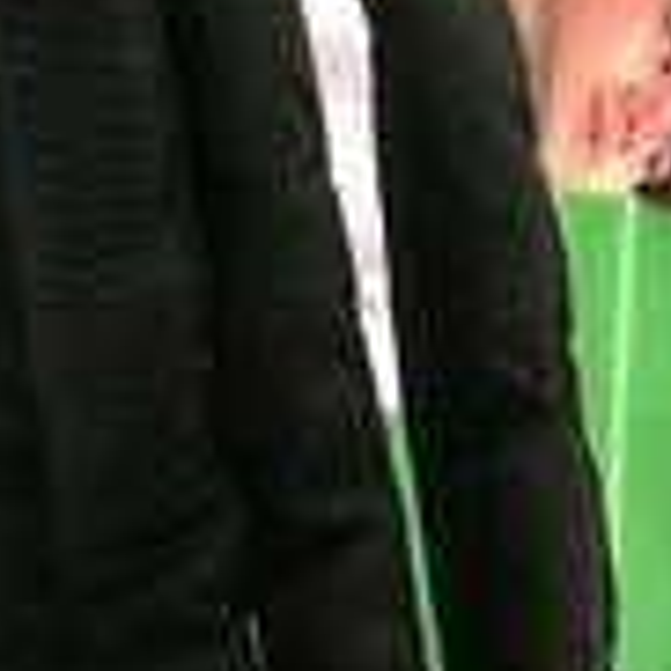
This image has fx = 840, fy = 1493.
Depth estimate for the spot at (652, 578), please.
A: 0.7 meters B: 0.3 meters C: 1.3 meters D: 2.6 meters
Answer: C
What's the z-distance of the spot at (586, 328) from the camera?
A: 0.4 meters B: 0.7 meters C: 1.3 meters D: 0.2 meters
Answer: C
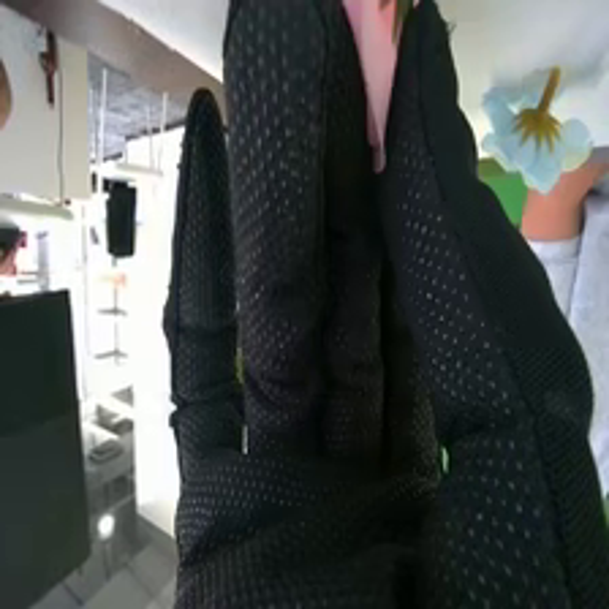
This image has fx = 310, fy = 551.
Depth estimate for the spot at (591, 275), please.
A: 0.9 meters B: 0.5 meters C: 1.6 meters D: 2.8 meters
Answer: B
What's the z-distance of the spot at (44, 449) from the camera?
A: 0.5 meters B: 0.3 meters C: 0.2 meters D: 0.7 meters
Answer: D
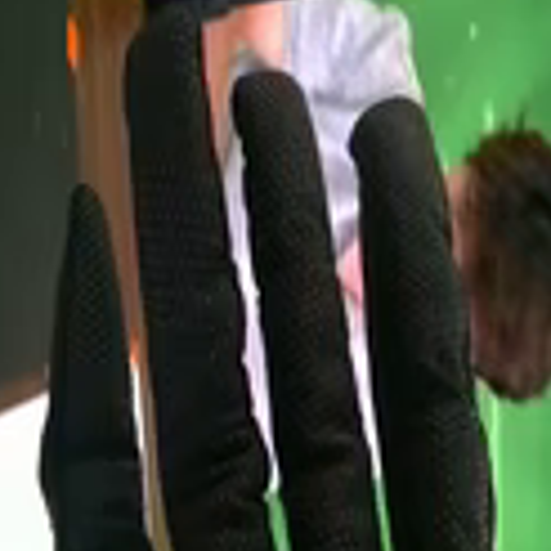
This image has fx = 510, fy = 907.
Depth estimate for the spot at (118, 64), please.
A: 0.4 meters B: 0.3 meters
Answer: A
What's the z-distance of the spot at (535, 530) from the camera?
A: 1.2 meters B: 0.6 meters
Answer: A
